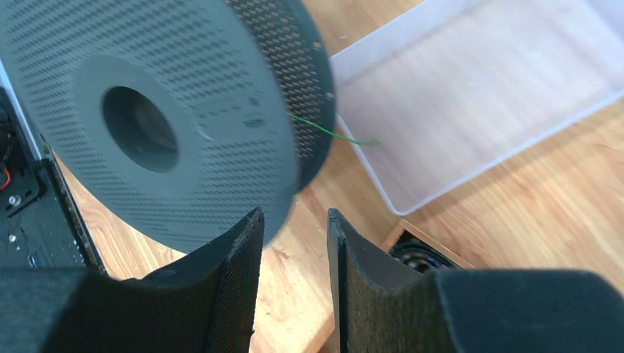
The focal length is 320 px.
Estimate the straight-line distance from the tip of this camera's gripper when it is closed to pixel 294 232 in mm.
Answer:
214

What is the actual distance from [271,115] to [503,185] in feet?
0.94

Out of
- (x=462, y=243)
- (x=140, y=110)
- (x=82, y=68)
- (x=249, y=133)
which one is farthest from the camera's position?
(x=462, y=243)

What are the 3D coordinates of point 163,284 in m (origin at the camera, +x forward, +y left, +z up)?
(0.062, 0.029, -0.022)

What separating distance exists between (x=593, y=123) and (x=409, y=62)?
0.19 metres

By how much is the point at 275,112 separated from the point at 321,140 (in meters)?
0.08

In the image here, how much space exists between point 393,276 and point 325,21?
0.38m

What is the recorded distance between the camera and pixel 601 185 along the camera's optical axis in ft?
1.00

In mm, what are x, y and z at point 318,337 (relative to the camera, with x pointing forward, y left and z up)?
(333, -10, -173)

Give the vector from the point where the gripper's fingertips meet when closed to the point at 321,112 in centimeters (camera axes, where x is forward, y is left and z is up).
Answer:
(4.7, -1.4, 5.8)

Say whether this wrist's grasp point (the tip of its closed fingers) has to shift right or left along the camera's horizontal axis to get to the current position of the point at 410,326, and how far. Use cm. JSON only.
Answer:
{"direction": "right", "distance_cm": 2.0}

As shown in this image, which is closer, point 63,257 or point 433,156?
point 433,156

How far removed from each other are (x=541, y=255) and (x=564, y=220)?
0.137 feet

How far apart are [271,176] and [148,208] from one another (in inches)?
4.45

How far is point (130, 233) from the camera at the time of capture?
399 millimetres

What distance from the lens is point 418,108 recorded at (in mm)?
351

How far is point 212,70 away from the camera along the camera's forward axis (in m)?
0.14

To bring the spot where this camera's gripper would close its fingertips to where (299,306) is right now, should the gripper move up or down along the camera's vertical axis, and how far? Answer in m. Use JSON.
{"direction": "down", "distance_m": 0.124}

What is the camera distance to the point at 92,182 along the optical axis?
0.743 ft

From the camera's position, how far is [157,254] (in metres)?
0.39

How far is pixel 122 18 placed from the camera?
14.0 cm

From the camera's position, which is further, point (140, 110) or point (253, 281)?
point (140, 110)

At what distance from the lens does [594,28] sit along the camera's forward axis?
327 mm

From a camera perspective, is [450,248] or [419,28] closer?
[450,248]

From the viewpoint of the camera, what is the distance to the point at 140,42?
0.468 feet

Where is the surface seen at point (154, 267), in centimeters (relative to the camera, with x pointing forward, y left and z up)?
(38.5, 19.0, -11.3)

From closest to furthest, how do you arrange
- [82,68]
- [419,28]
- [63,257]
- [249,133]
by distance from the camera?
1. [249,133]
2. [82,68]
3. [419,28]
4. [63,257]
